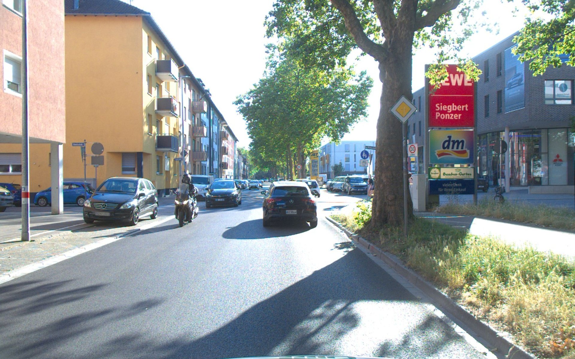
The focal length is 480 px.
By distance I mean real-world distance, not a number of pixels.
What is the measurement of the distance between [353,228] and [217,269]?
6686 mm

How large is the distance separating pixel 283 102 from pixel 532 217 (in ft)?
126

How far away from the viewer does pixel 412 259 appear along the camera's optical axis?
26.8ft

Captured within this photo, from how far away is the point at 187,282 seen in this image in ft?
23.7

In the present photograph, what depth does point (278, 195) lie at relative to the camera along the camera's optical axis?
1476 centimetres

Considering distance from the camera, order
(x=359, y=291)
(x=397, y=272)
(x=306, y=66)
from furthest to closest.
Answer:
1. (x=306, y=66)
2. (x=397, y=272)
3. (x=359, y=291)

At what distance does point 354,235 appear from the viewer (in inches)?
511

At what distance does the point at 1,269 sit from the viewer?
341 inches

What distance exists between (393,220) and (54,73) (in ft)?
51.4

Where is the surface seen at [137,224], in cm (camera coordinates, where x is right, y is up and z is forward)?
(-550, -163, 1712)

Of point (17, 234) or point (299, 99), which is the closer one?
point (17, 234)

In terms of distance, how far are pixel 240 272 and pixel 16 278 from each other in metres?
3.80

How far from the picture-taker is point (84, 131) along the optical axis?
110 feet

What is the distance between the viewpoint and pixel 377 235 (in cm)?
1174

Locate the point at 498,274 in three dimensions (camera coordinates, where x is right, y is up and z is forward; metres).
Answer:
(2.87, -1.30, 6.72)

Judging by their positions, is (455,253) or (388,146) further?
(388,146)

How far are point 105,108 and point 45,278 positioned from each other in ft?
91.8

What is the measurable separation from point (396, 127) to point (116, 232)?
8869mm

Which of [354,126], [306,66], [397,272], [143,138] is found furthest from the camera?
[354,126]

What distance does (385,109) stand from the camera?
12270 millimetres

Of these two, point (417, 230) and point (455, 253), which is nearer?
point (455, 253)

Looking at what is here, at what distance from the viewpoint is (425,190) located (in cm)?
2023

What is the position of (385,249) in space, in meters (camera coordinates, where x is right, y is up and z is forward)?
(1.91, -1.42, 9.86)
